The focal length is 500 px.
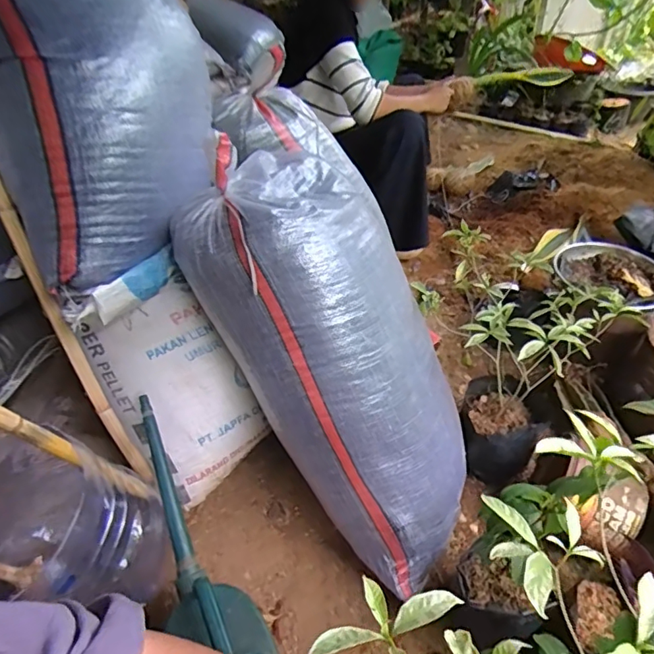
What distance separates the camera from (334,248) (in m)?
0.672

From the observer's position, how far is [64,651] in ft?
0.967

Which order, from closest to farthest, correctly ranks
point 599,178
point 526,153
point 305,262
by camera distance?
point 305,262, point 599,178, point 526,153

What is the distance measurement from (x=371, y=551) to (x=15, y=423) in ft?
1.669

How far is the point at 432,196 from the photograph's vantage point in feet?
6.756

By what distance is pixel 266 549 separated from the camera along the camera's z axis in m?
0.856

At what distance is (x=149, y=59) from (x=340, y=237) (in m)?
0.385

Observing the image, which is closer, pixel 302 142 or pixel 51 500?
pixel 51 500

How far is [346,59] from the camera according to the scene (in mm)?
1330

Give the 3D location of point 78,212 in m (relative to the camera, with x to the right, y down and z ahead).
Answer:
(-0.340, -0.156, 0.681)

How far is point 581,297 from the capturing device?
35.26 inches

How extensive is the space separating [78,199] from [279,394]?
0.386m

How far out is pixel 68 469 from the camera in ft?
2.731

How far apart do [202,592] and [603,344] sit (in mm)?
960

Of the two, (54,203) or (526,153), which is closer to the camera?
(54,203)

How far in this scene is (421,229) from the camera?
1.428 m

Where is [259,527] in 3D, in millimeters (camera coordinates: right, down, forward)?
(-120, 357, 887)

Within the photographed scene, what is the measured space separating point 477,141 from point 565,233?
122.5 cm

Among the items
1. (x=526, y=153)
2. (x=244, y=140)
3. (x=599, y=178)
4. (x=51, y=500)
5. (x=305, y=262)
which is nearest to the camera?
(x=305, y=262)

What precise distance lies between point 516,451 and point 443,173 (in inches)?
59.29

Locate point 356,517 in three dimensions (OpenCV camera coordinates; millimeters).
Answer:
(45, 283, 740)

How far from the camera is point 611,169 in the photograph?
1.834 metres

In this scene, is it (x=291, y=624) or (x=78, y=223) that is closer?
(x=78, y=223)
